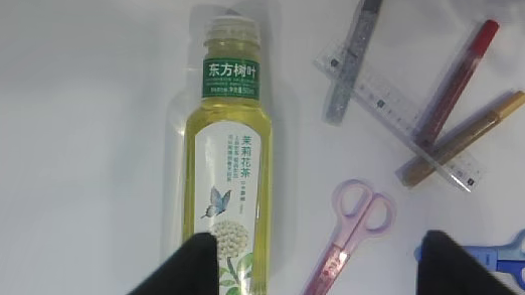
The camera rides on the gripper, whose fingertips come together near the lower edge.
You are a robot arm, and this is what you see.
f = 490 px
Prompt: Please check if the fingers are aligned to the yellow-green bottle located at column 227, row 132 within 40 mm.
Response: no

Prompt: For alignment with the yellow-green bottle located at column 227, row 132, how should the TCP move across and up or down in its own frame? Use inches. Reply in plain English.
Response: The in-plane displacement from the gripper axis to the yellow-green bottle located at column 227, row 132 amounts to 2.3 in to the left and 1.6 in down.

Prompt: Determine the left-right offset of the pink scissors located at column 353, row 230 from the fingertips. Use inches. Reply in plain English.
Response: Lining my fingers up with the pink scissors located at column 353, row 230 takes a sideways move of 1.2 in to the right.

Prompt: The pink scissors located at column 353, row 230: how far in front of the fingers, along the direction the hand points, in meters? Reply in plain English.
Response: Counting only the direction the gripper points, the pink scissors located at column 353, row 230 is ahead of the jaw tips by 0.250 m.

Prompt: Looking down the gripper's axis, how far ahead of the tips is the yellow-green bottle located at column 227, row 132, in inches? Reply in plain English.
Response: Measured along the approach axis, the fingertips are short of the yellow-green bottle located at column 227, row 132 by 8.2 in.

